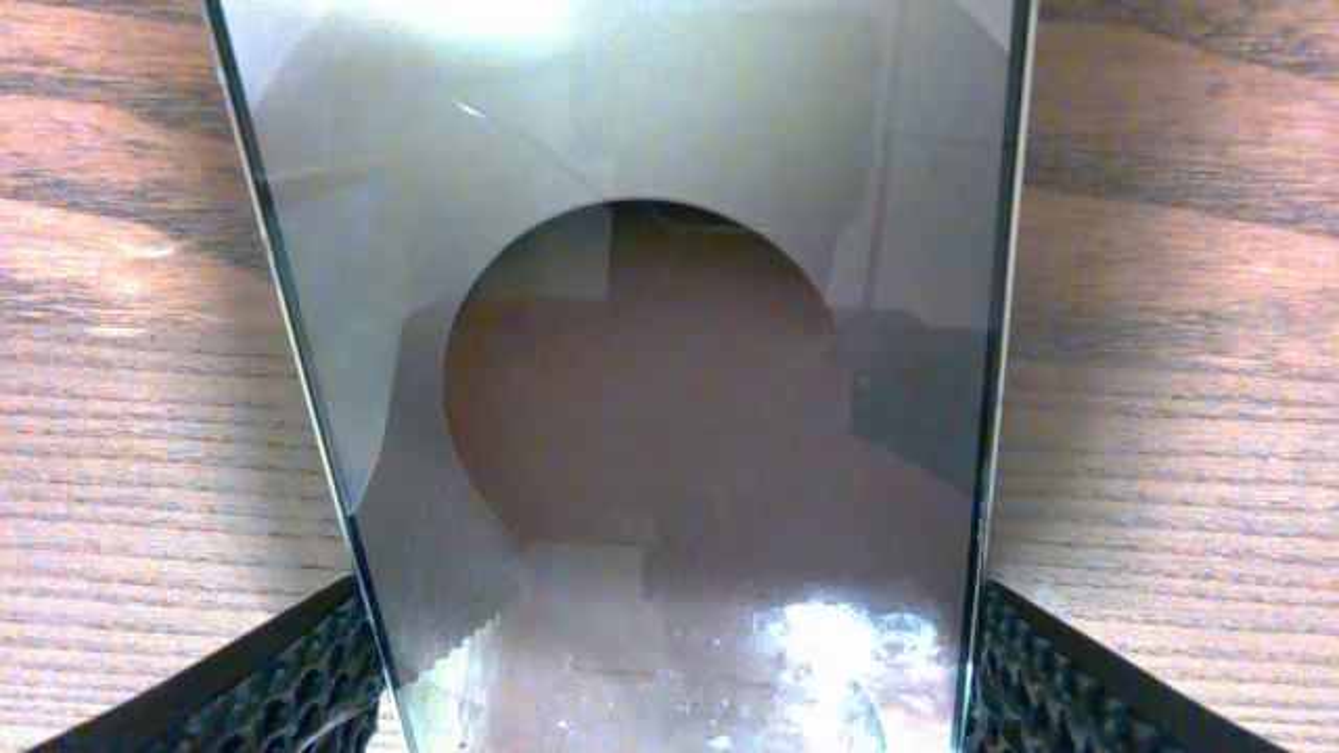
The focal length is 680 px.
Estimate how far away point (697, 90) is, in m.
0.071
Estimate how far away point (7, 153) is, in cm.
7.7
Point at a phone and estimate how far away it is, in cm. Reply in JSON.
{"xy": [639, 216], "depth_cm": 7.6}
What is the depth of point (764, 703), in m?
0.093
